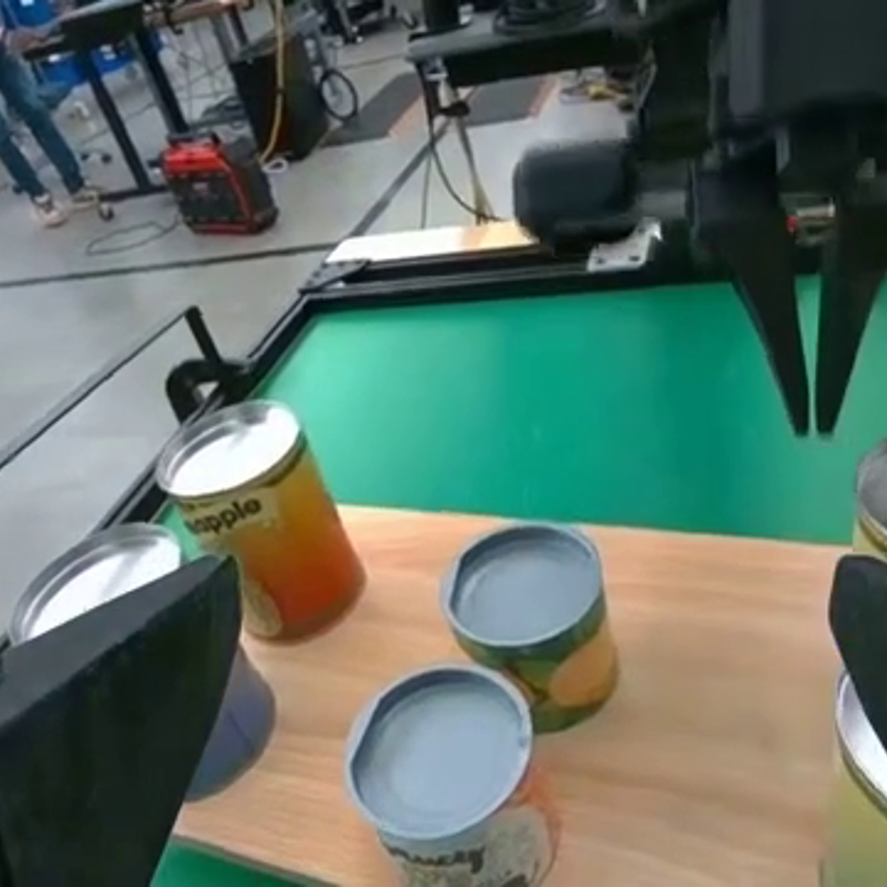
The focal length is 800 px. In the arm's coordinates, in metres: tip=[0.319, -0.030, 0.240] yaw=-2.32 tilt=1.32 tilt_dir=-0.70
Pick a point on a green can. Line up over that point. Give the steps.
Green can: pixel (523, 582)
Spot straight below the gripper: below the picture
Gap right in the picture: about -0.016 m
Gap up in the picture: about 0.151 m
Picture right, in the arm's axes = (cos(yaw), sin(yaw)) = (cos(-2.32), sin(-2.32)) = (-0.681, -0.732)
Picture up, in the arm's axes = (-sin(yaw), cos(yaw)) = (0.732, -0.681)
Move = gap right * picture right + gap up * picture up = -0.016 * (-0.681, -0.732) + 0.151 * (0.732, -0.681) = (0.121, -0.091) m
Target = tip + move = (0.319, -0.030) + (0.121, -0.091) = (0.440, -0.121) m
Distance to move = sqrt(0.121^2 + (-0.091)^2) = 0.151 m
Lined up already (within 0.02 m)? 0.151 >= 0.02, so no
